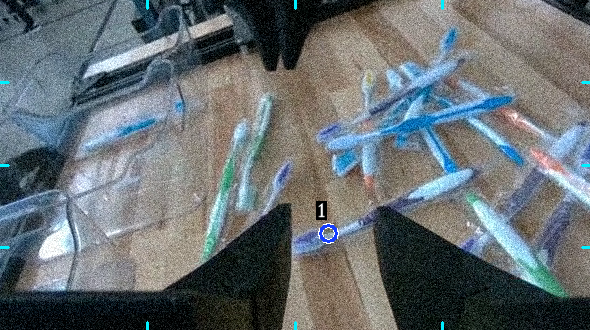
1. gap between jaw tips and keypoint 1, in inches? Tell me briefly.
It measures 8.5 in.
